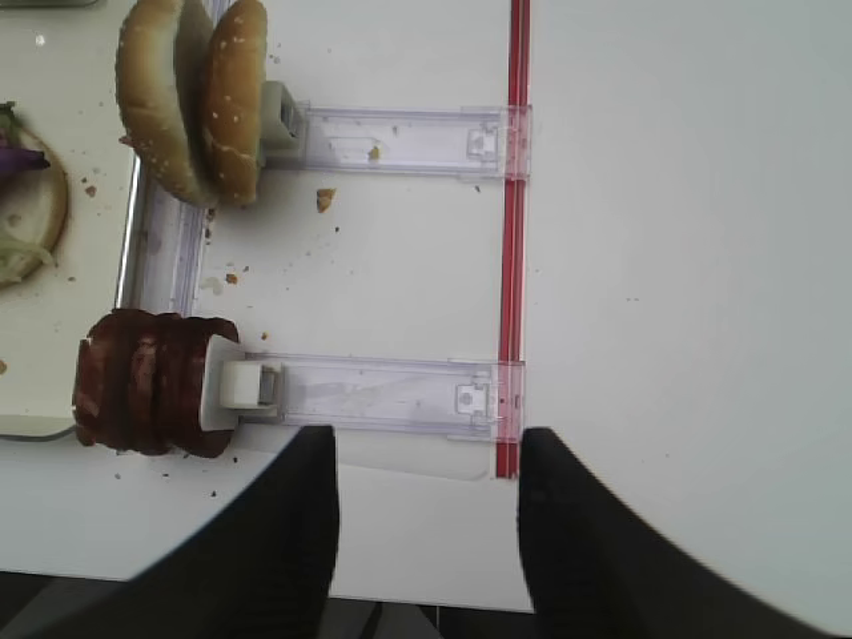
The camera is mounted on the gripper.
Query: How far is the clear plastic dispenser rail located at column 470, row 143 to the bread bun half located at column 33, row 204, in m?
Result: 0.218
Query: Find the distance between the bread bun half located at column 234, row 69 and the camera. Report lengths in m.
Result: 0.256
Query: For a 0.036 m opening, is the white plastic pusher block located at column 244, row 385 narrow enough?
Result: yes
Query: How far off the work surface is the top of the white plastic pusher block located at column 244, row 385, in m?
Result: 0.045
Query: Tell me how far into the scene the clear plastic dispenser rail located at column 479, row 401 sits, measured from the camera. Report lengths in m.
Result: 0.310
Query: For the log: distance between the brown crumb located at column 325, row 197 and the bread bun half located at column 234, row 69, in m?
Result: 0.090
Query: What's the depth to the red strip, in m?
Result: 0.305
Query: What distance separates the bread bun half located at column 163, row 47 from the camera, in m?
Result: 0.250
